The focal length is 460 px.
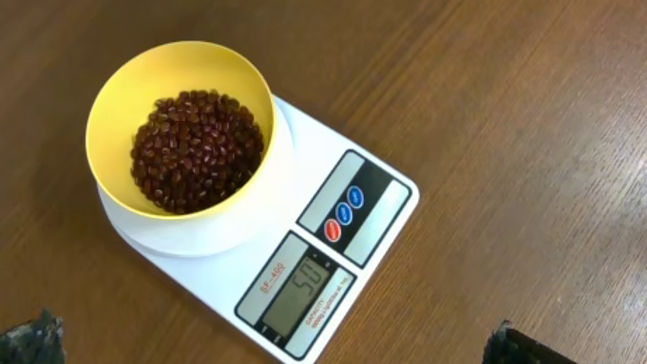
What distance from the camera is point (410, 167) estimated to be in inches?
13.90

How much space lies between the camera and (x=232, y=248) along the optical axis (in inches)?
12.11

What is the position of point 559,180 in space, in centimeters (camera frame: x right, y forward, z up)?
(17.1, 34.9, 0.1)

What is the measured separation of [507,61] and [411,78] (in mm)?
78

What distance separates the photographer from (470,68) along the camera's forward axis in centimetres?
38.2

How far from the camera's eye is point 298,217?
1.044 ft

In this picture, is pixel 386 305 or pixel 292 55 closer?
pixel 386 305

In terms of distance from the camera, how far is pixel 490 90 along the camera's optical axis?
1.229ft

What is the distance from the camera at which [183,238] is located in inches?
11.73

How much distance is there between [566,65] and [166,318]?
365mm

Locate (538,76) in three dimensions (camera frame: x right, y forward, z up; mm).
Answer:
(169, 378, 83)

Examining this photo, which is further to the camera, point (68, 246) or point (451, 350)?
point (68, 246)

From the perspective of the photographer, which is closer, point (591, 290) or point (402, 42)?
point (591, 290)

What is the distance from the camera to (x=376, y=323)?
31.6 centimetres

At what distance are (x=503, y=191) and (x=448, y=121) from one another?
6.7 cm

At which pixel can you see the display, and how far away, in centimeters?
(301,295), 30.5 centimeters

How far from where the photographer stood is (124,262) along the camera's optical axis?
32.9 centimetres

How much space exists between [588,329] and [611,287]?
1.33 inches
